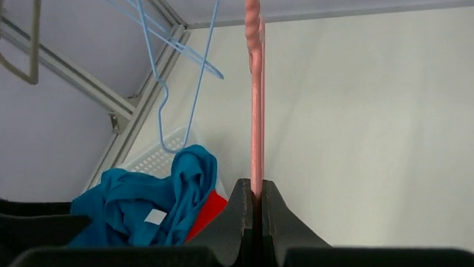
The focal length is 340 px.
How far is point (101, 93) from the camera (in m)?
0.78
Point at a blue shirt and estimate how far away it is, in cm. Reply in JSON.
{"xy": [143, 205], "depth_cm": 49.4}
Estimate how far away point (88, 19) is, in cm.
80.9
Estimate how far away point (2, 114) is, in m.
0.68
